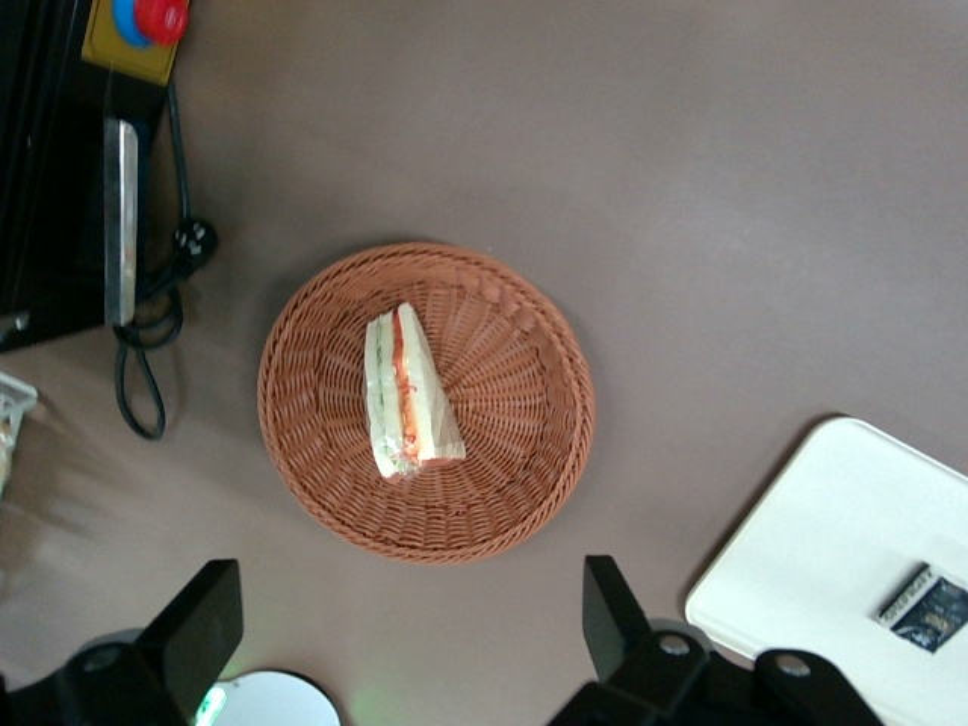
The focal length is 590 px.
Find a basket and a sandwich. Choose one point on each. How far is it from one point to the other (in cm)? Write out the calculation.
Basket: pixel (515, 501), depth ≈ 54.9 cm
Sandwich: pixel (406, 397), depth ≈ 46.1 cm
Gap in the image plane ≈ 13.5 cm
Depth gap = 54.9 − 46.1 = 8.8 cm
Distance = √(gap in the image plane² + depth gap²) = √(13.5² + 8.8²) = 16.1 cm
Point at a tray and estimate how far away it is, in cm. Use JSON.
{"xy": [817, 561], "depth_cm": 57.4}
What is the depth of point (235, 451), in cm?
59.2
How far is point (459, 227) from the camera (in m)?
0.513
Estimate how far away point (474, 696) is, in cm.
65.5
